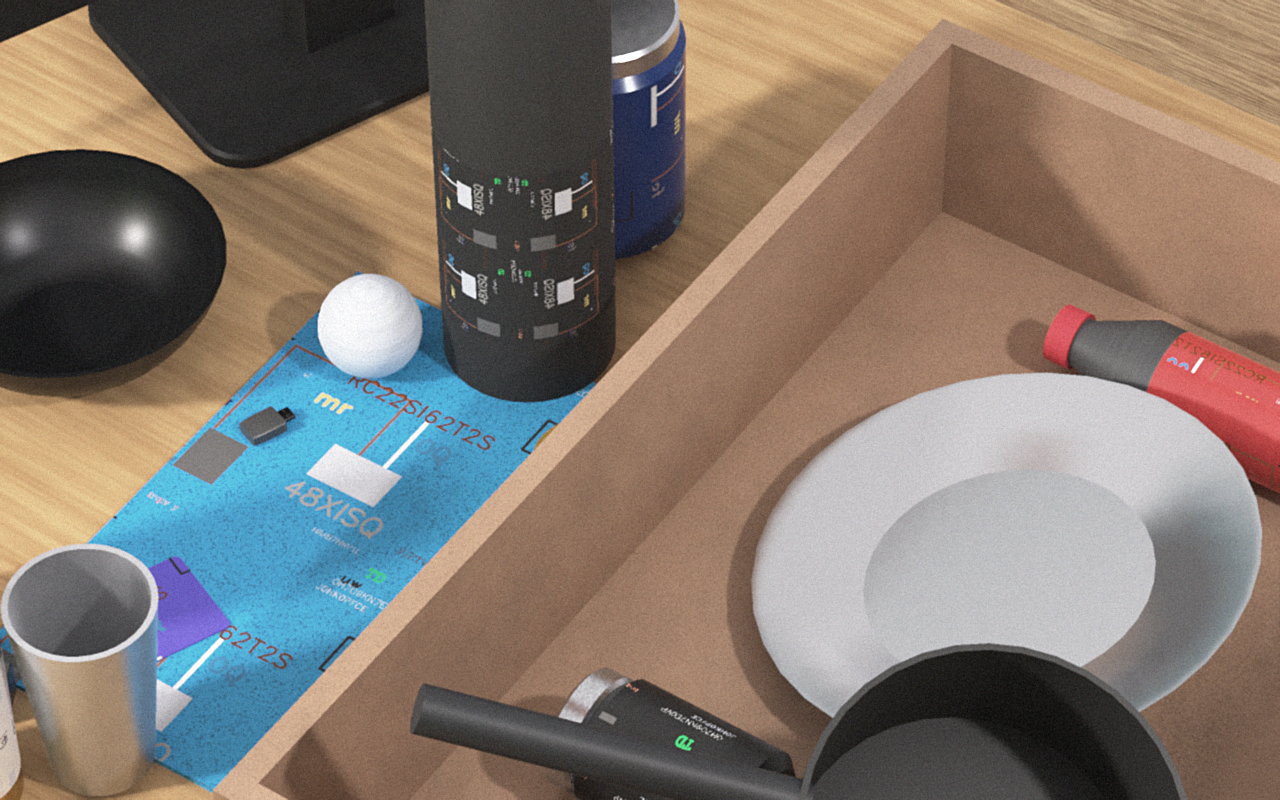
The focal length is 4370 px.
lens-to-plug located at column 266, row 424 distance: 217 cm
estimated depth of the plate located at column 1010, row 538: 208 cm
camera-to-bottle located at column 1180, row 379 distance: 213 cm
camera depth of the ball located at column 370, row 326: 216 cm
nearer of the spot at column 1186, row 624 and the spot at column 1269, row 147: the spot at column 1186, row 624
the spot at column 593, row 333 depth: 217 cm
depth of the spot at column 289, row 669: 207 cm
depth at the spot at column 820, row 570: 209 cm
